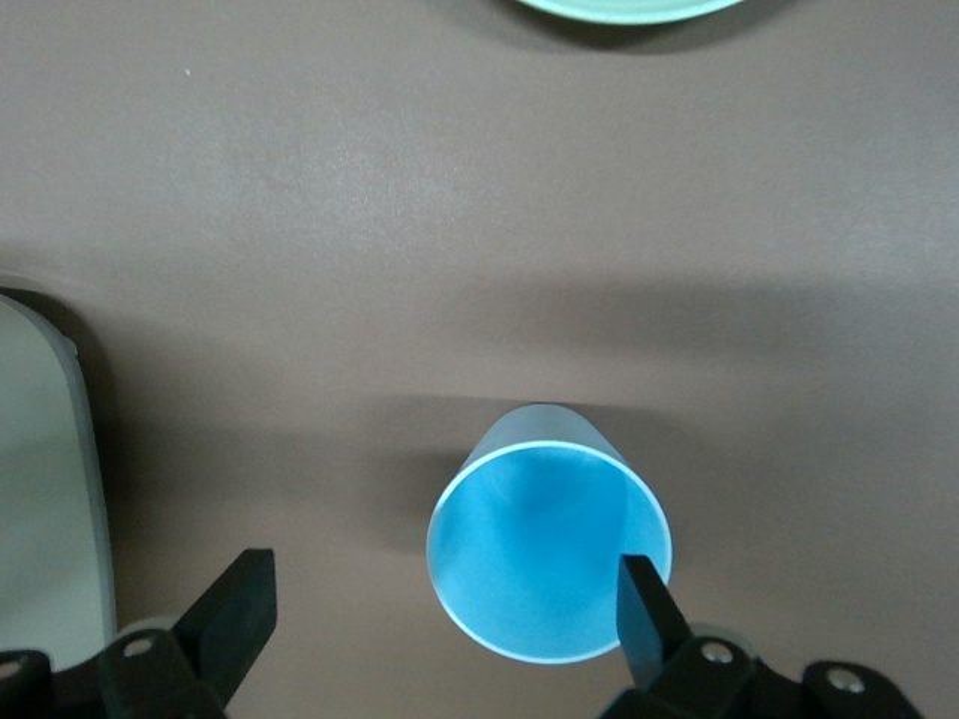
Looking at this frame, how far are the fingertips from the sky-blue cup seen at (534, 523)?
9.9 cm
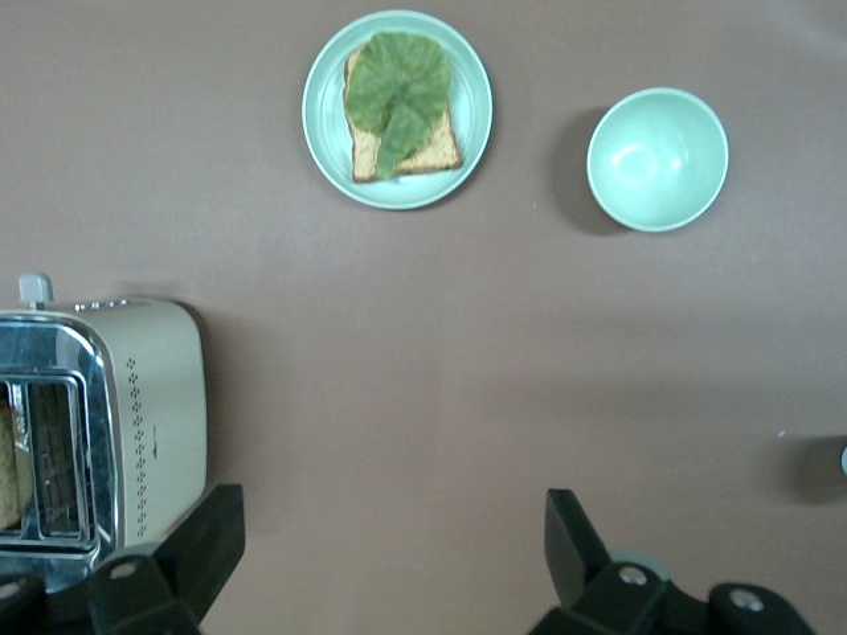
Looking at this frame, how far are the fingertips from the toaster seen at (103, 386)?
36.2 cm
